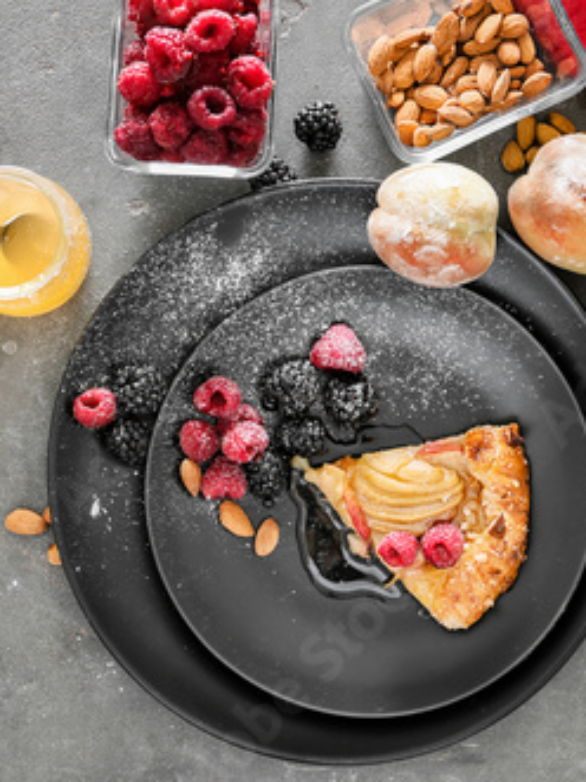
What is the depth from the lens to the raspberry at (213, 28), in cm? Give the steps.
Opposite edges: (184, 30), (235, 30)
Actual span across the view ≈ 2.3 cm
Span in the image = 235 - 184 = 51 px
Focal length ≈ 1500 px
Depth = focal length · actual span / span in the image = 1500 · 2.3 / 51 = 67.6 cm
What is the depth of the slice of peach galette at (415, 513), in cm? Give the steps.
Opposite edges: (298, 476), (530, 476)
Actual span across the view ≈ 11.6 cm
Span in the image = 530 - 298 = 232 px
Depth = focal length · actual span / span in the image = 1500 · 11.6 / 232 = 75.0 cm
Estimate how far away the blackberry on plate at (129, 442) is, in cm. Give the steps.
Opposite edges: (132, 418), (133, 467)
Actual span across the view ≈ 2.4 cm
Span in the image = √((133 - 132)² + (467 - 418)²) = 49 px
Depth = focal length · actual span / span in the image = 1500 · 2.4 / 49 = 73.5 cm
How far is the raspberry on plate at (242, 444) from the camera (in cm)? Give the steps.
Opposite edges: (221, 442), (268, 442)
Actual span across the view ≈ 2.3 cm
Span in the image = 268 - 221 = 47 px
Depth = focal length · actual span / span in the image = 1500 · 2.3 / 47 = 73.4 cm
